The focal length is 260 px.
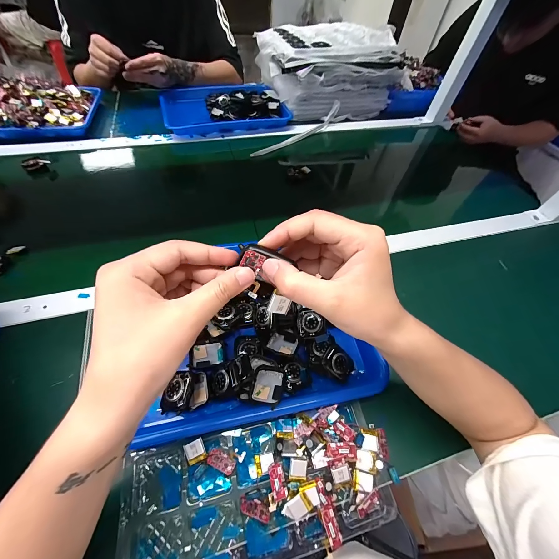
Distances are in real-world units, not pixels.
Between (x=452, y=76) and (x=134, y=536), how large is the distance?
1.07 m

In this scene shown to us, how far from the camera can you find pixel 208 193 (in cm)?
104.4

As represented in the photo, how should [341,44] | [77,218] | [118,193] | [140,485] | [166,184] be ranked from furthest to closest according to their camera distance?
[166,184], [118,193], [77,218], [341,44], [140,485]

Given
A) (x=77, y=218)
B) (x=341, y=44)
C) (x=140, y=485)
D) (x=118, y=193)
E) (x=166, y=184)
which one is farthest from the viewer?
(x=166, y=184)

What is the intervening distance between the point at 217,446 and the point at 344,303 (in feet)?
0.76

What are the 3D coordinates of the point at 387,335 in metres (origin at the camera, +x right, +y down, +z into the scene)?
(0.076, 0.040, 0.183)

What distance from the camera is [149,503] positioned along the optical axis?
25.9 cm

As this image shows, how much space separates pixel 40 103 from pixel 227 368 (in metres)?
0.79

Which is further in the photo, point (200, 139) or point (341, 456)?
point (200, 139)

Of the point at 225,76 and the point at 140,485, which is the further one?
the point at 225,76

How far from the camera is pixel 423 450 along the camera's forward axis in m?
0.30

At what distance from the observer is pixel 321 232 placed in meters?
0.17

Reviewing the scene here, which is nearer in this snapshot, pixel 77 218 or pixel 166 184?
pixel 77 218

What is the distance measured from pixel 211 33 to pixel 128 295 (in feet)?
3.39

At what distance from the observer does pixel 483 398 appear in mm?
230

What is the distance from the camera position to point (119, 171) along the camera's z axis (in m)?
0.84

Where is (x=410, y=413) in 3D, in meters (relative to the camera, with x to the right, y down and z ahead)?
(0.157, 0.162, 0.312)

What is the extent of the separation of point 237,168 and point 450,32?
0.86 m

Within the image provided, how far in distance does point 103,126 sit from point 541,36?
1.18m

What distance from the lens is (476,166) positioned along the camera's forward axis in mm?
941

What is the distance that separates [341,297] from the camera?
0.547ft

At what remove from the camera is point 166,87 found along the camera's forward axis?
712mm

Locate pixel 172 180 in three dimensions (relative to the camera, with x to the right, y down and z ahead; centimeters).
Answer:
(-39.9, -37.0, 96.7)
